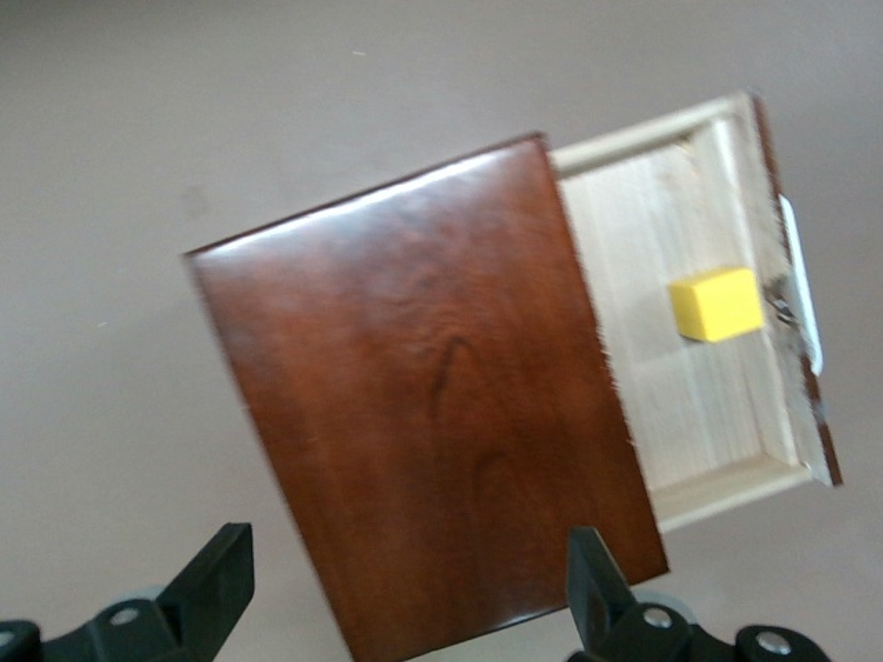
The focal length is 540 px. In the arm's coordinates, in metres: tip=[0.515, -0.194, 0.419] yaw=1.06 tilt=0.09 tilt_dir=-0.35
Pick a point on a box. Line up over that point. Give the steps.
Box: at (428, 400)
Going straight down, the gripper lands at: (426, 371)
Error right in the picture ≈ 0.001 m
Error up in the picture ≈ -0.021 m
Picture right, in the arm's axes = (cos(yaw), sin(yaw)) = (cos(1.06), sin(1.06)) = (0.489, 0.872)
Picture up, in the arm's axes = (-sin(yaw), cos(yaw)) = (-0.872, 0.489)
Move = error right × picture right + error up × picture up = 0.001 × (0.489, 0.872) + (-0.021) × (-0.872, 0.489) = (0.019, -0.009) m
Goal = tip + move = (0.515, -0.194) + (0.019, -0.009) = (0.534, -0.203) m
Length of the move = √(0.019² + (-0.009)²) = 0.021 m
Lined up before moving (within 0.02 m)? 0.021 ≥ 0.02, so no
